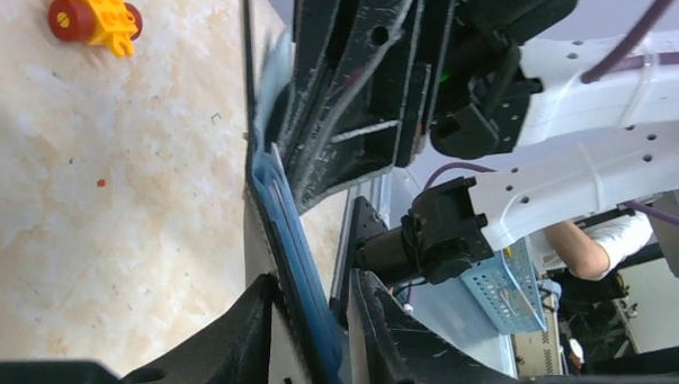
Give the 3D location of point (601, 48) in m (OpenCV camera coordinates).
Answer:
(0.181, -0.098, 0.348)

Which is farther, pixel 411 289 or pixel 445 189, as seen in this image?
pixel 411 289

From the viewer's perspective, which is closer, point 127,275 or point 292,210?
point 292,210

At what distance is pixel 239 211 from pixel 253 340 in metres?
0.325

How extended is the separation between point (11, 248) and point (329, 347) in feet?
0.670

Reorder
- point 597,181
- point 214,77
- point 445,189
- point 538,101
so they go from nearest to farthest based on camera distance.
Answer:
point 538,101, point 597,181, point 214,77, point 445,189

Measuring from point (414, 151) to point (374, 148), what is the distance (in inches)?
0.93

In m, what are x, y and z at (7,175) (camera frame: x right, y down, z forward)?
(-0.178, -0.009, 0.252)

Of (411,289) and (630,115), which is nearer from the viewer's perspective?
(630,115)

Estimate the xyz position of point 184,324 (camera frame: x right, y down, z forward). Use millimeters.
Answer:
(-104, 88, 314)

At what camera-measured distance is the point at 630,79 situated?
336 mm

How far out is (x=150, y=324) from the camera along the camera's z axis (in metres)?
0.292

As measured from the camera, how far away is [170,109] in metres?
0.388

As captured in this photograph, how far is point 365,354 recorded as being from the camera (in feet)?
0.333

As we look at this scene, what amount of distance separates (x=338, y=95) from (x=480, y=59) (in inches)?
6.16

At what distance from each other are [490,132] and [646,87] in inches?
4.43

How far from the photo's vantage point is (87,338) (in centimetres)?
25.3

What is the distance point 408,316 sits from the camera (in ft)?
0.363

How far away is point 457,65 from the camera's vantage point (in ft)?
1.047

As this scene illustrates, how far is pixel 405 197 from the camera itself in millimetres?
803

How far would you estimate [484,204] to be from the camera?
471 mm

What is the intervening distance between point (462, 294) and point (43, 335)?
723 mm

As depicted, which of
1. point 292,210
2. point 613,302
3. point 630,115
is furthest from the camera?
point 613,302
